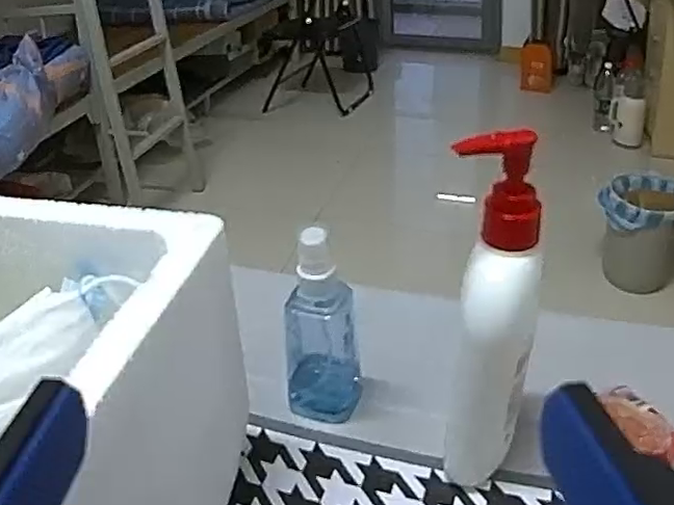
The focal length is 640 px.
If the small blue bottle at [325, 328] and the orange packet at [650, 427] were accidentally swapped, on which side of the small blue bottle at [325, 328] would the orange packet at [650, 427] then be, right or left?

left

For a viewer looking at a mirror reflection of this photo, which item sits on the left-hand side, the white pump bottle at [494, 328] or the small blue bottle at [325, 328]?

the white pump bottle

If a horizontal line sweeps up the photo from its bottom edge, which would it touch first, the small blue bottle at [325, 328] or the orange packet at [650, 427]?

the orange packet

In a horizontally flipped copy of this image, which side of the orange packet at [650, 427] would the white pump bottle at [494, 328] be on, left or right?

right

